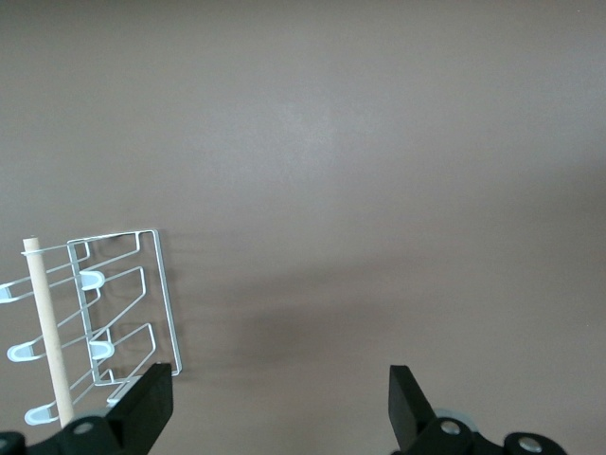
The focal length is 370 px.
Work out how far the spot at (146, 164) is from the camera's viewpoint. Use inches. 21.0 in
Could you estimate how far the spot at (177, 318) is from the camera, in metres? 0.572 m
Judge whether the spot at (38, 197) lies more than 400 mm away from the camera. yes
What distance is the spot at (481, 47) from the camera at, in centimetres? 51.9 cm
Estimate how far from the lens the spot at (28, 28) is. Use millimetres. 511 mm
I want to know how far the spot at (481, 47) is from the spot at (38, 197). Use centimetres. 68.5 cm
